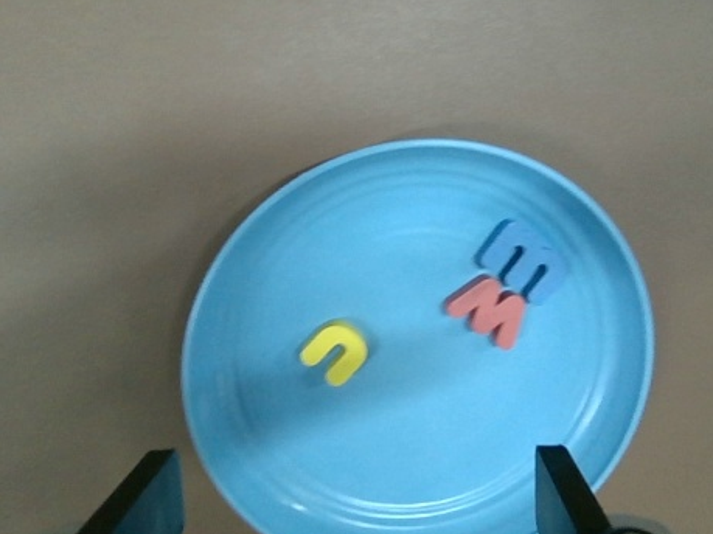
To push the red letter off the farther of the photo's left and right edges, which side of it do I poke, left or right?
Answer: right
Of the two upright gridlines in a rule-of-thirds overlay, which one, left or right, is more distant from the red letter?
Answer: left
